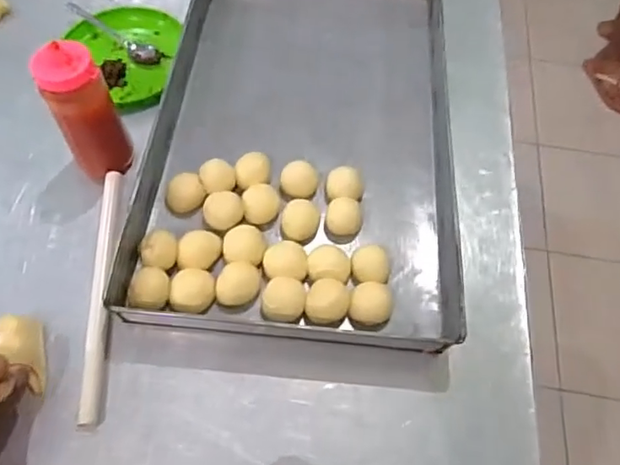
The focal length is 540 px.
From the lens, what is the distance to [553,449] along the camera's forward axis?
53.55 inches

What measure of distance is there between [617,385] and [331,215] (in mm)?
1165

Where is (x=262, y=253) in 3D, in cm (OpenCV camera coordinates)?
(-5.4, 2.3, 61.5)

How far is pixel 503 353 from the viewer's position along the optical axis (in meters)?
0.596

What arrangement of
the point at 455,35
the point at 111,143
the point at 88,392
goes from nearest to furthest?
1. the point at 88,392
2. the point at 111,143
3. the point at 455,35

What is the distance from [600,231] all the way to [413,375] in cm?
127.8

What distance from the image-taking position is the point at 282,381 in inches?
22.45

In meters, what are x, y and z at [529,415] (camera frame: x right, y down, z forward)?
(0.222, 0.184, 0.566)

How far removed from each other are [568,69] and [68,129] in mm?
1777

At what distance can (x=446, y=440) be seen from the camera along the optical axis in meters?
0.551

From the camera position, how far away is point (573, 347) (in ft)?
4.813

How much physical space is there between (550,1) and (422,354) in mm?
1907

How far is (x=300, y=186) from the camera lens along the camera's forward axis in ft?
2.125

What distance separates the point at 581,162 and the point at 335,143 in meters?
1.305

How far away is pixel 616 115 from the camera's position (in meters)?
1.770

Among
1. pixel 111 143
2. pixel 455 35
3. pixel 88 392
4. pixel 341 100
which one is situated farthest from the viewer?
pixel 455 35

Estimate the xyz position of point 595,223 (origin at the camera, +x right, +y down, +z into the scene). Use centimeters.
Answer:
(85.5, -3.1, 161.6)

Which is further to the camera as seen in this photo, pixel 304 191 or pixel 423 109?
pixel 423 109

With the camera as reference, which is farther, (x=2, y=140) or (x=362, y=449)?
(x=2, y=140)

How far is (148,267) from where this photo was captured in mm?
580

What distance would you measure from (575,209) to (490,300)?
46.88 inches

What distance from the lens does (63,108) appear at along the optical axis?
56.1cm
